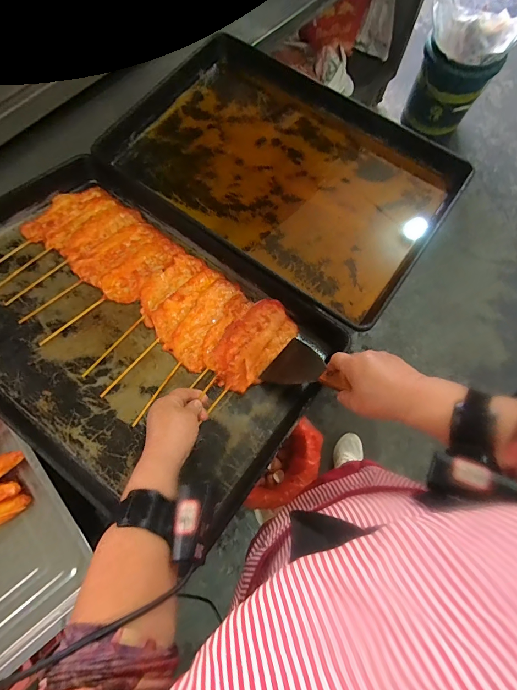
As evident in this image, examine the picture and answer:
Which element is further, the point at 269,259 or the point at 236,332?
the point at 269,259

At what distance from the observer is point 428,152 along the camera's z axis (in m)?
0.654

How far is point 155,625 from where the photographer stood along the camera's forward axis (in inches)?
11.00

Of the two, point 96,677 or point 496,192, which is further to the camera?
point 496,192

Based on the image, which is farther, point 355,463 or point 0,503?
point 355,463

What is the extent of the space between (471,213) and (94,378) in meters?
1.629

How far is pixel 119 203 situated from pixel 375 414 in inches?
23.08

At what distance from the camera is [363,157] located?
0.683m

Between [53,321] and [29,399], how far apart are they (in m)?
0.128

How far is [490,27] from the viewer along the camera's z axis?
118.1cm

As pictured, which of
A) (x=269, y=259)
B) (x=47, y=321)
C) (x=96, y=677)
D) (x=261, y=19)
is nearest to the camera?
(x=96, y=677)

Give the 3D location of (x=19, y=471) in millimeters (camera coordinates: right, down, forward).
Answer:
(-337, 179, 482)

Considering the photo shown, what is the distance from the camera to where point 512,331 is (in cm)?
141.5

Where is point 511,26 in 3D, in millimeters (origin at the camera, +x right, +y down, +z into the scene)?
(846, -1063, 1142)

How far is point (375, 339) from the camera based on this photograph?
1.370 metres

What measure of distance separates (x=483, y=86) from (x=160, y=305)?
1.587m

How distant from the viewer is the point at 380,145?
687 millimetres

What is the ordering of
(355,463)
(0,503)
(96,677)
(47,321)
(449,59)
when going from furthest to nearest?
(449,59) > (355,463) > (47,321) > (0,503) > (96,677)

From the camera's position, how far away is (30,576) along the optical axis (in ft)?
1.449

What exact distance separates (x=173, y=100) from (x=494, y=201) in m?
1.456

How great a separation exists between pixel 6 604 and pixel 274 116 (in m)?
0.928

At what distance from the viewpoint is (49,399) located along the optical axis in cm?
48.3

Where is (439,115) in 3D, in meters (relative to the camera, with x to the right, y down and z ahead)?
(0.776, -0.984, 1.465)
